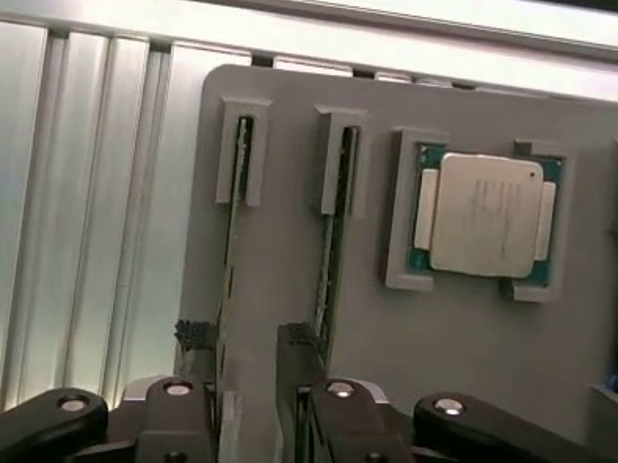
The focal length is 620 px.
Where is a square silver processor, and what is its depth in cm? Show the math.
Position in the image: (488, 211)
Opposite edges: (479, 275), (494, 157)
Size in the image = √((494 - 479)² + (275 - 157)²) = 119 px
True size ≈ 4.3 cm
Distance = focal length × true size / size in the image = 620 × 4.3 / 119 = 22.4 cm
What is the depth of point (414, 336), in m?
0.23
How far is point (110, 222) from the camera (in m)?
0.24
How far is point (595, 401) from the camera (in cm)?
23.4
